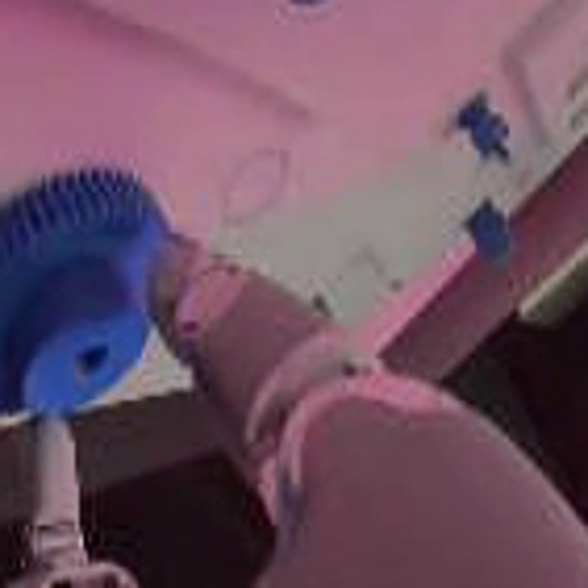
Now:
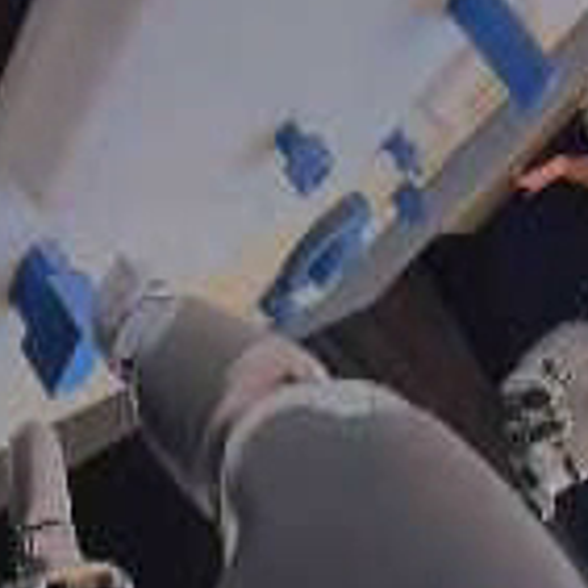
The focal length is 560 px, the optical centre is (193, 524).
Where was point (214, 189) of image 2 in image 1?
[139, 4]
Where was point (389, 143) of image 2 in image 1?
[470, 117]
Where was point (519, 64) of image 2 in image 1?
out of view
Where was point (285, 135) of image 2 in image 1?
out of view
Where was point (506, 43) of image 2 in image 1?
out of view
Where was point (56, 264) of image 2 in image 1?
out of view
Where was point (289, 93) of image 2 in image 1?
out of view
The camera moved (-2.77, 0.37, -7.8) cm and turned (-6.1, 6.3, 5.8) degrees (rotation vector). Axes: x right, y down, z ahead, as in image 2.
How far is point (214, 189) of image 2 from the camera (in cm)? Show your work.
Match in image 1: (139, 4)
Lens distortion: too large to triangulate
Depth ≈ 13.9 cm
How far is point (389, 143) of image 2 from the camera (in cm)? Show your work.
Match in image 1: (470, 117)
Lens distortion: too large to triangulate
Depth ≈ 23.9 cm
